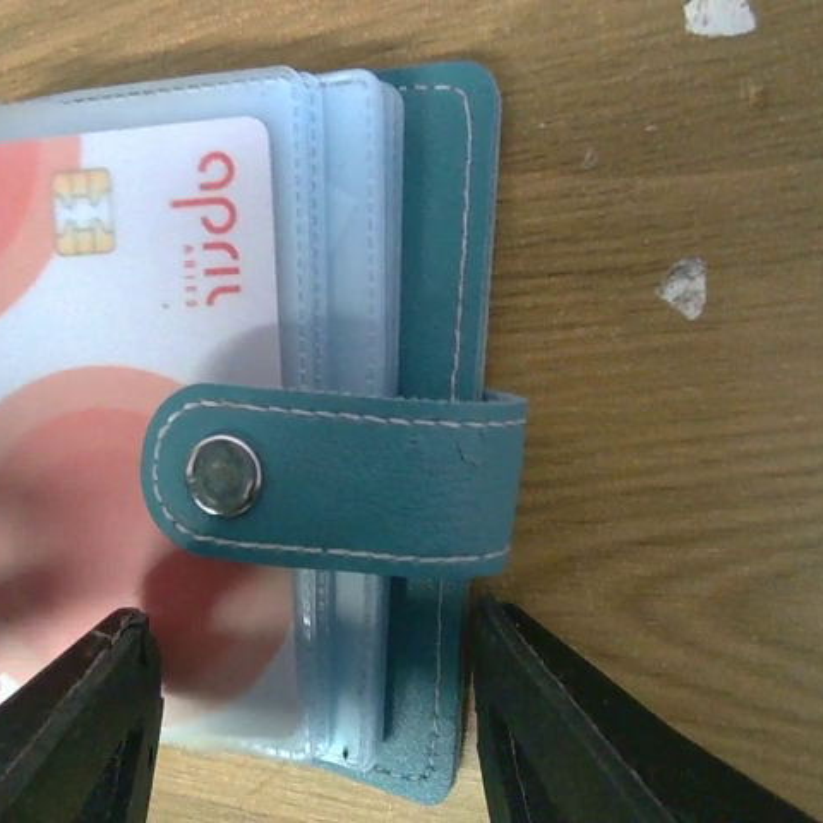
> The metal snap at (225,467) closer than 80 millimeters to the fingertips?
yep
